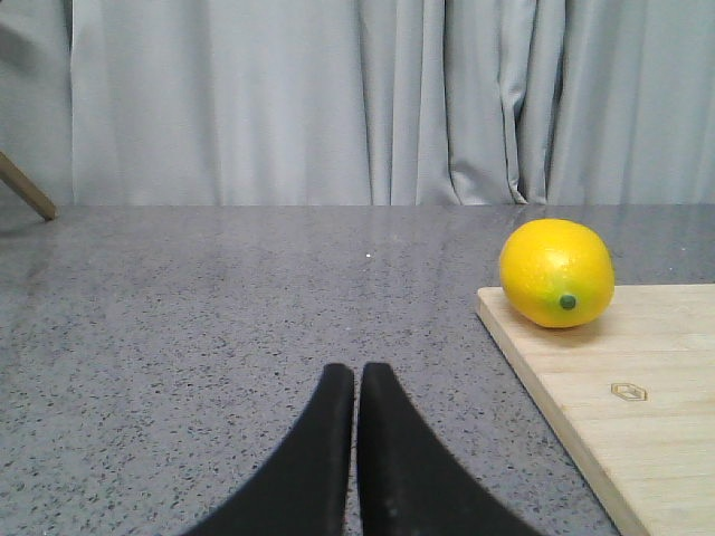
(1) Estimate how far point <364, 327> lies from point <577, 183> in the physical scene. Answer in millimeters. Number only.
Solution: 476
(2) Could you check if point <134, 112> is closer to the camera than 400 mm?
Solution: Nope.
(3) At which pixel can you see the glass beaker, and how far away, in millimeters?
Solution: Glass beaker not found.
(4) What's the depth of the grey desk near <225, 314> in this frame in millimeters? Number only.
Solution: 404
